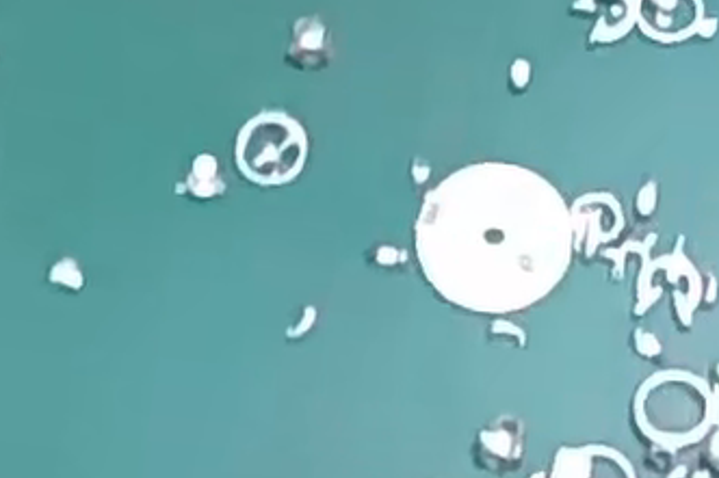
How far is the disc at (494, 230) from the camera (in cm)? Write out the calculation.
Edge pixels: (413, 239), (574, 239)
Physical size ≈ 4.5 cm
Size in pixels = 574 - 413 = 161 px
Focal length ≈ 1550 px
Distance = focal length * physical size / size in pixels = 1550 * 4.5 / 161 = 43.3 cm
